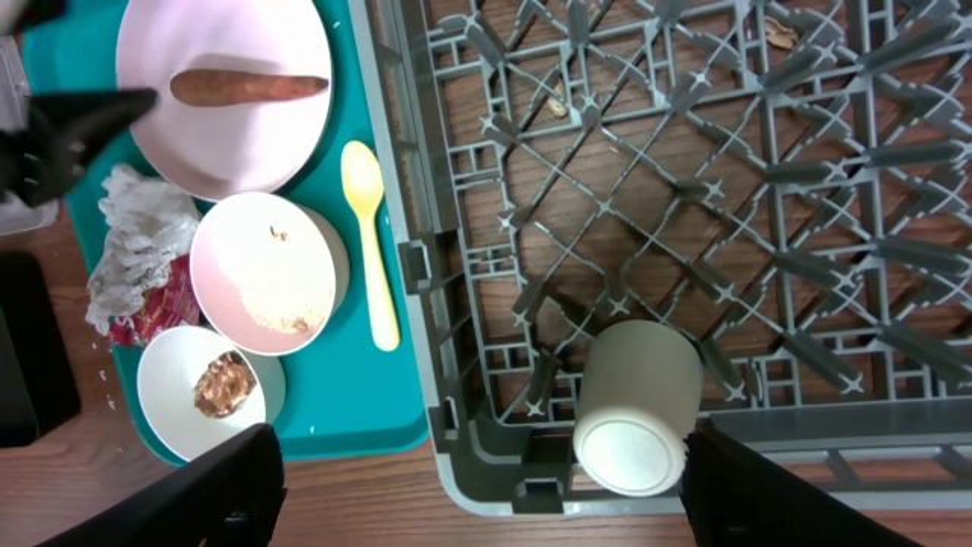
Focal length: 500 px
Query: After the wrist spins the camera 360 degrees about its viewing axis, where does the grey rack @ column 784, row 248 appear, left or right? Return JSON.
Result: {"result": "right"}
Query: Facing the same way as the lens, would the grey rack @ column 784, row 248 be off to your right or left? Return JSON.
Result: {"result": "right"}
